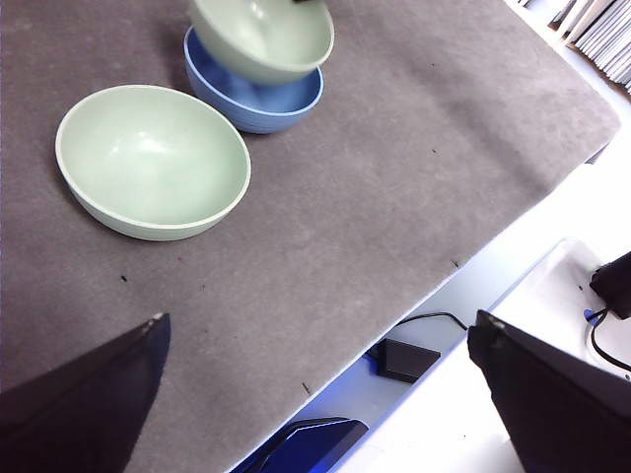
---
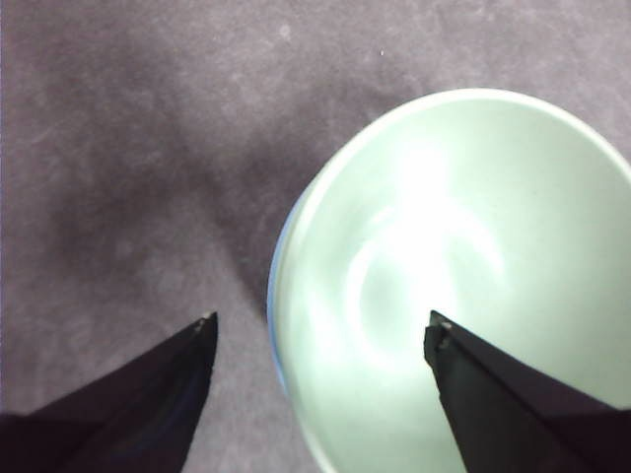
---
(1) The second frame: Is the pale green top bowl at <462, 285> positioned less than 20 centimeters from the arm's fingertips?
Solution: yes
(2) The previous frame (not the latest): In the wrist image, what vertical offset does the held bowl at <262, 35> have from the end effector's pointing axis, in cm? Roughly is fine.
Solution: up: 11 centimeters
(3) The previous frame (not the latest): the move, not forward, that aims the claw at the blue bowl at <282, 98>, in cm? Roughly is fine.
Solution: left: 4 centimeters; up: 4 centimeters
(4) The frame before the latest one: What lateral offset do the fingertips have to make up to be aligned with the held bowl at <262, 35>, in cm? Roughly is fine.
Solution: left: 7 centimeters
